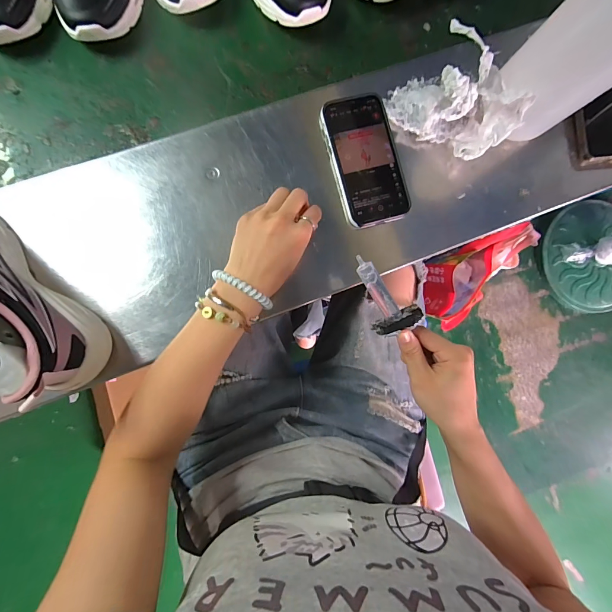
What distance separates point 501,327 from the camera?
1.246 metres

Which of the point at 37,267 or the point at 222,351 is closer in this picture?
the point at 222,351

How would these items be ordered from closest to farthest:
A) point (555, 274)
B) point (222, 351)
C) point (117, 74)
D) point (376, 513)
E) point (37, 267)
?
point (376, 513) < point (222, 351) < point (37, 267) < point (117, 74) < point (555, 274)

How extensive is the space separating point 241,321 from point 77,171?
0.267 metres

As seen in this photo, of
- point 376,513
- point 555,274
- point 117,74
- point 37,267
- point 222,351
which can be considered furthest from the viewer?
point 555,274

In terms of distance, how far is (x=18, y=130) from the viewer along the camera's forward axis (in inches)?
15.59

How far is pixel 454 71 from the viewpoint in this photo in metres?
0.358

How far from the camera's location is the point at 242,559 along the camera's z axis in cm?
23.1

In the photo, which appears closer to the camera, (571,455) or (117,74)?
(117,74)

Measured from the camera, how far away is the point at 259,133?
0.390m

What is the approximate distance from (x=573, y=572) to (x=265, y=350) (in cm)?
168.2

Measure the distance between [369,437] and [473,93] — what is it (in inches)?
16.85

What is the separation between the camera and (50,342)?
0.954ft

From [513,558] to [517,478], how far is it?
3.862 ft

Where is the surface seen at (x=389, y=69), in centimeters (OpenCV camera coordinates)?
(10.7, -30.1, 42.5)

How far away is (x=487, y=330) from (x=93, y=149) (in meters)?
1.272

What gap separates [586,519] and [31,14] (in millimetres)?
2085

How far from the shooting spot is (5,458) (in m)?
1.036

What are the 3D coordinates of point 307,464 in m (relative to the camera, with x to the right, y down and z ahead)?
(0.002, 0.186, 0.394)

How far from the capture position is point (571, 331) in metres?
1.283

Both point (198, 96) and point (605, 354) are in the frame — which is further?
point (605, 354)

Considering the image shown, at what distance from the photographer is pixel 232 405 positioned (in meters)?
0.452

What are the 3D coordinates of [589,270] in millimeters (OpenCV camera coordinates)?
(1067, -133, 1257)
